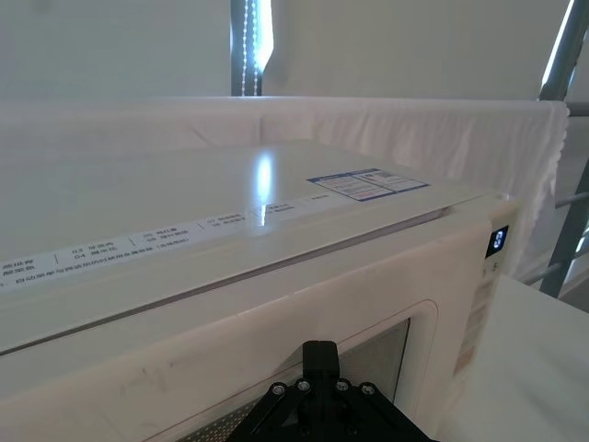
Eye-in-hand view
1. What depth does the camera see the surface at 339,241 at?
21.0 centimeters
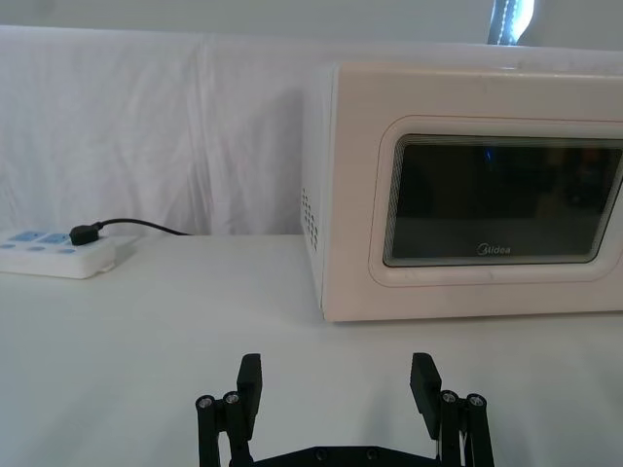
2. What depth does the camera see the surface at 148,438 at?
27.0 centimeters
